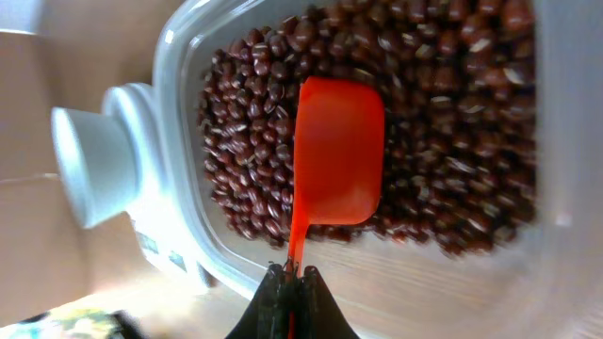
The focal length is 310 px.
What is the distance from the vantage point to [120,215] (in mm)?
541

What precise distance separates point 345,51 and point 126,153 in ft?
0.850

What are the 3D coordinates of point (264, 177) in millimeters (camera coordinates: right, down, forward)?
(-15, 4, 135)

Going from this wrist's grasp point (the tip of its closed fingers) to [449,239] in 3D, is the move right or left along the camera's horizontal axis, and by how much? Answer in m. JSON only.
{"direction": "right", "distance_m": 0.049}

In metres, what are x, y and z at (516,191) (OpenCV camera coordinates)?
(0.061, 0.006, 0.085)

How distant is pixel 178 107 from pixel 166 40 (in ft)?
0.105

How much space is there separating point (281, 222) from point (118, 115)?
0.252m

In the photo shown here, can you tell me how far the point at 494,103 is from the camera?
0.081 metres

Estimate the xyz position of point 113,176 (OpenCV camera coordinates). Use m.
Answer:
(-0.170, 0.007, 0.279)

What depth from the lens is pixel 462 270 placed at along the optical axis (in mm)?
134

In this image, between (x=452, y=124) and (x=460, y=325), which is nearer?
(x=452, y=124)

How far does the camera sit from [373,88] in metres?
0.101

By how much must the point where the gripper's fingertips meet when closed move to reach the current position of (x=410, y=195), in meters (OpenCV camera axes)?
(0.038, -0.026, 0.010)

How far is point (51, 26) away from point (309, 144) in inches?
33.58

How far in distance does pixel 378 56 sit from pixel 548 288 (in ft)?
0.350

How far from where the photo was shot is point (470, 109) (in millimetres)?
85

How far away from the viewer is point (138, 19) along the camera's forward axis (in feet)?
1.089

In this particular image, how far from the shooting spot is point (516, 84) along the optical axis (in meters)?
0.076

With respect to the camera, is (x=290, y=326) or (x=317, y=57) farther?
(x=317, y=57)

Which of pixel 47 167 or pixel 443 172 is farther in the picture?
pixel 47 167

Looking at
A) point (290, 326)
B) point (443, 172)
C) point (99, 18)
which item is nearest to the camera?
point (290, 326)

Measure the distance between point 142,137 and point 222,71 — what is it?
17.9cm

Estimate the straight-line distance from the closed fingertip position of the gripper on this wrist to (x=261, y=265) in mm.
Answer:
155

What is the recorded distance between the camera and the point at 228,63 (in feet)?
0.437

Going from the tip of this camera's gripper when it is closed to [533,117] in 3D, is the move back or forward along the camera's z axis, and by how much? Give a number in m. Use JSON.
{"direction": "back", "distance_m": 0.017}

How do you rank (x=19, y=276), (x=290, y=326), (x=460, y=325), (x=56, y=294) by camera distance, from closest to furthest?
(x=290, y=326) < (x=460, y=325) < (x=19, y=276) < (x=56, y=294)

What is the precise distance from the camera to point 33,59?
88.7 centimetres
